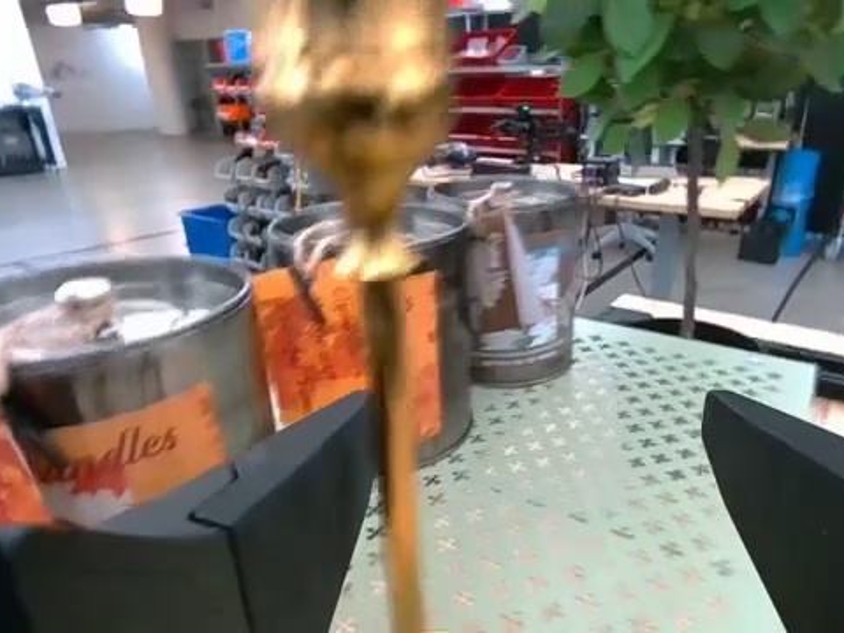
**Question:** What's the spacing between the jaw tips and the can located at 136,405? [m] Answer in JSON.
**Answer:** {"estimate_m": 0.084}

